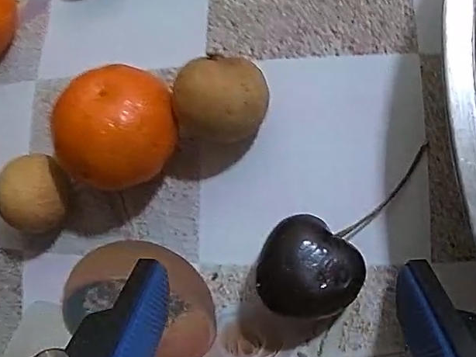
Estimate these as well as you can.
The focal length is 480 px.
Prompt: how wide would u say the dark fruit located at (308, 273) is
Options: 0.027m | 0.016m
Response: 0.027m

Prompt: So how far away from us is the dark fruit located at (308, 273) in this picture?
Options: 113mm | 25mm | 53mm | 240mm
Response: 113mm

